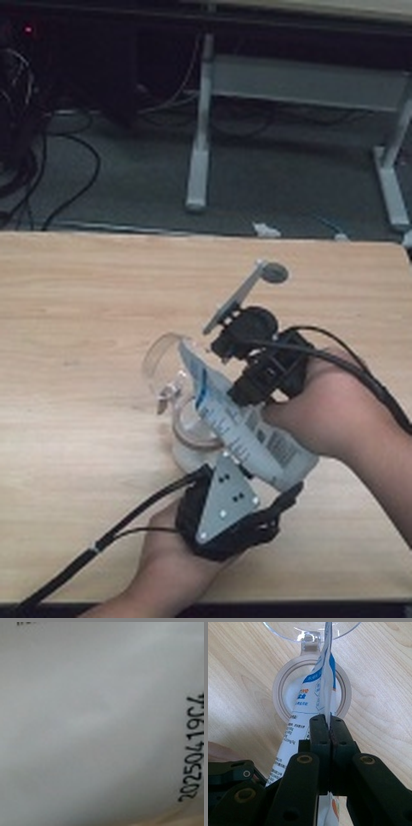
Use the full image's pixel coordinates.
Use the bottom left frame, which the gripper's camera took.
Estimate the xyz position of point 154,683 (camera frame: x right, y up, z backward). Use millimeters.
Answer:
(8, 6, -61)

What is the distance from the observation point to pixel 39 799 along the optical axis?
62 mm

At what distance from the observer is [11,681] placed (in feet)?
0.220

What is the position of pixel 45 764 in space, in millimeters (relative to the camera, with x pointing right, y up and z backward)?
(-9, -7, -62)

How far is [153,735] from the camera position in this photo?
61 millimetres

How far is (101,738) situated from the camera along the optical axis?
2.41 inches

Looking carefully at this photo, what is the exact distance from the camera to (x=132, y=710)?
0.061 metres

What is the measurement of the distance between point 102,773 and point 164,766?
1.0 centimetres

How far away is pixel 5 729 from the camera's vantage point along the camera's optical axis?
6.5 cm

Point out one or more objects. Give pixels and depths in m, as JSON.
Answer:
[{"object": "white printed plastic pouch", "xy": [26, 698], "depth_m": 0.066}]

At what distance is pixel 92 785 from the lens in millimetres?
62

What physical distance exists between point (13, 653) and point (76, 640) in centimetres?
1.2

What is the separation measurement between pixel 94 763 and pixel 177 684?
0.060ft

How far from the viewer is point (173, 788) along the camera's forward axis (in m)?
0.064
